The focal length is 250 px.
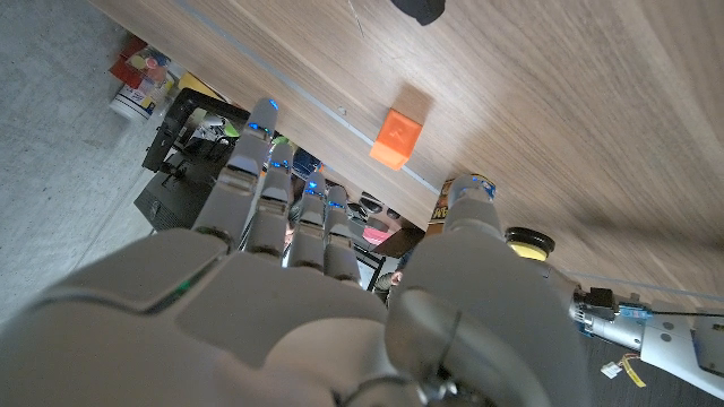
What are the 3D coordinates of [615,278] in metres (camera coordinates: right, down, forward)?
(0.529, 0.131, 0.513)

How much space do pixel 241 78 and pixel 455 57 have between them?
438 millimetres

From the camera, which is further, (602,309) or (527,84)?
(602,309)

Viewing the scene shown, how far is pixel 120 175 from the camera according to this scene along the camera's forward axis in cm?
118.0

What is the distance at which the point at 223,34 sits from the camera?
411 mm

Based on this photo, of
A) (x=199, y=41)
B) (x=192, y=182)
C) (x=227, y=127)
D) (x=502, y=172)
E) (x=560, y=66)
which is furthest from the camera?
(x=227, y=127)

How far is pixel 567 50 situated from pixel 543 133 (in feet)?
0.34

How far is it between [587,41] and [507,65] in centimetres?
5.8

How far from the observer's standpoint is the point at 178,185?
3.023ft

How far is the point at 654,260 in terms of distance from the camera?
0.40 metres

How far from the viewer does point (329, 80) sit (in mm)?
388

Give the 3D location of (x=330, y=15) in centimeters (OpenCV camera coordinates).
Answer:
(-3.0, -20.3, 28.3)

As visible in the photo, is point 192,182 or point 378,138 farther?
point 192,182

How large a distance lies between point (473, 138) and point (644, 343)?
0.32 meters

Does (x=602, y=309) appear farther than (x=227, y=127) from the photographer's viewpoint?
No

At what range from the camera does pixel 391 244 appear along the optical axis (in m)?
1.21

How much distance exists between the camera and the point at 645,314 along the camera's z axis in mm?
310

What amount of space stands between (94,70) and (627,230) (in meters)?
1.33

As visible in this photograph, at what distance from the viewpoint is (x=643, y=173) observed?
27.3 centimetres

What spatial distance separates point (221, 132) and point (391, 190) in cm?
98.2

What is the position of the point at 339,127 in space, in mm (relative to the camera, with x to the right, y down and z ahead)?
(-35, -154, 504)

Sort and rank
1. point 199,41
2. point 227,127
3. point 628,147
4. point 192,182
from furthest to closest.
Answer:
point 227,127 → point 192,182 → point 199,41 → point 628,147

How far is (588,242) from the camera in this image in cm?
44.3
